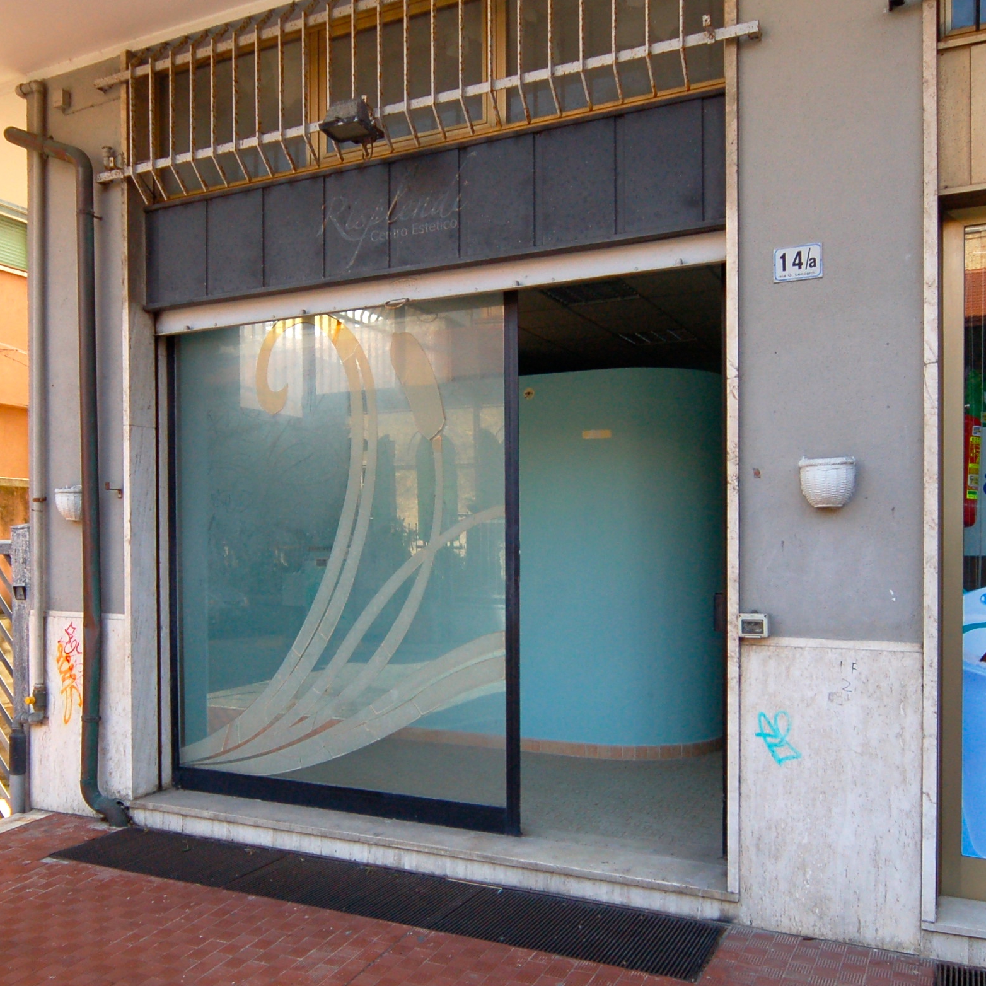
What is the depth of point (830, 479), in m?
3.382
